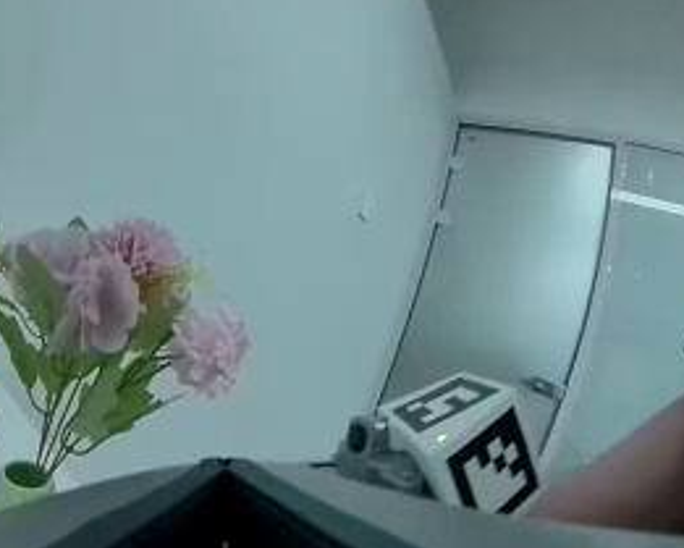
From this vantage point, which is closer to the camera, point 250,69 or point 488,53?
point 250,69

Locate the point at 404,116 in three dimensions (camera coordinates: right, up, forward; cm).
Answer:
(29.2, 67.3, 170.3)

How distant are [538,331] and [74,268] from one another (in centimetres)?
234.8

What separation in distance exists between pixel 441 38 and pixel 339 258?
1946 millimetres

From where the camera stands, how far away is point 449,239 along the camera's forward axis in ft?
7.81

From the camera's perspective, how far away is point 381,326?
80.36 inches

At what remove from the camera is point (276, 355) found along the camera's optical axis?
3.996 ft

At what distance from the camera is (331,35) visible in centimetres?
106.8

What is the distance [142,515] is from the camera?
0.07 meters

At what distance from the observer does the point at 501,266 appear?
2.28 metres

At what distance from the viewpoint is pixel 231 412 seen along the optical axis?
3.565 ft

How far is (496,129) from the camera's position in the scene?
93.80 inches

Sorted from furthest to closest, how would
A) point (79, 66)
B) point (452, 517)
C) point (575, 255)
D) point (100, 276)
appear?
1. point (575, 255)
2. point (79, 66)
3. point (100, 276)
4. point (452, 517)

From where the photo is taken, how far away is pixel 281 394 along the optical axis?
52.05 inches

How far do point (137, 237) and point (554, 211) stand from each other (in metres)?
2.46

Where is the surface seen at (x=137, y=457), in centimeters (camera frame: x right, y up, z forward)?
(-45.4, -44.3, 79.3)

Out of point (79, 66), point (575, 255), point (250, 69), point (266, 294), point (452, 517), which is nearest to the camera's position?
point (452, 517)

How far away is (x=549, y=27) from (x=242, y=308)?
262.1 cm

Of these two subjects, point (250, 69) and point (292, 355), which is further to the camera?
point (292, 355)

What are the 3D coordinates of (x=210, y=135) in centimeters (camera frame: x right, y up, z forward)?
(-25.9, 29.1, 75.8)

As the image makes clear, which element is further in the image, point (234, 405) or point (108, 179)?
point (234, 405)

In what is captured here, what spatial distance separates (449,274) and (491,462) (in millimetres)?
2227

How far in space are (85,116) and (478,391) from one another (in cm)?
62.6
